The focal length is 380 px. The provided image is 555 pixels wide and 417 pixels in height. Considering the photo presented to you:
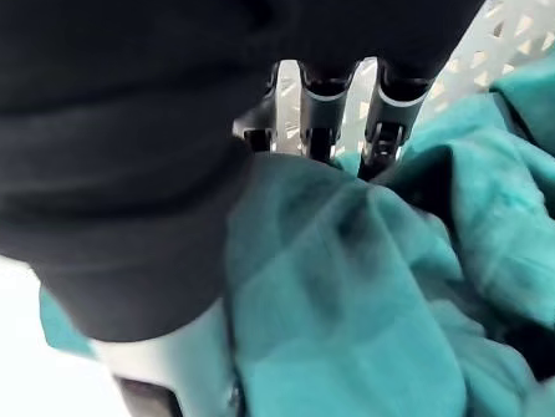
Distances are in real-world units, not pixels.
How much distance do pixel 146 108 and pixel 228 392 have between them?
5.5cm

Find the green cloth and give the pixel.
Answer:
(415,311)

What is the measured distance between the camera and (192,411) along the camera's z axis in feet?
0.232

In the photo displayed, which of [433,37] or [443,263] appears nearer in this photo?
[433,37]

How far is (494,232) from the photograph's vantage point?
9.4 centimetres

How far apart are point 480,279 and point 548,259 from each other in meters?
0.016

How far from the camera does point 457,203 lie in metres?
0.101

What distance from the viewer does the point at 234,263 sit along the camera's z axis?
0.079 m

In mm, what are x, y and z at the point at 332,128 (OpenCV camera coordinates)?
(19, -27, 129)

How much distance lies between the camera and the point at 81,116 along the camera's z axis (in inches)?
1.70

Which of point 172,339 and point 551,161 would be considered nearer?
point 172,339

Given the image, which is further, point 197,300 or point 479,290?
point 479,290

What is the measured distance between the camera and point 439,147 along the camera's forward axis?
112mm

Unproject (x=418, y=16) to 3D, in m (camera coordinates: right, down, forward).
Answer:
(0.024, -0.033, 0.064)

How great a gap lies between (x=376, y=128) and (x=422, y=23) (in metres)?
0.052

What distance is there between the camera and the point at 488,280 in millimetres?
91

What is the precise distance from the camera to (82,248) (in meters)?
0.052

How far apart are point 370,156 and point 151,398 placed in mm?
92
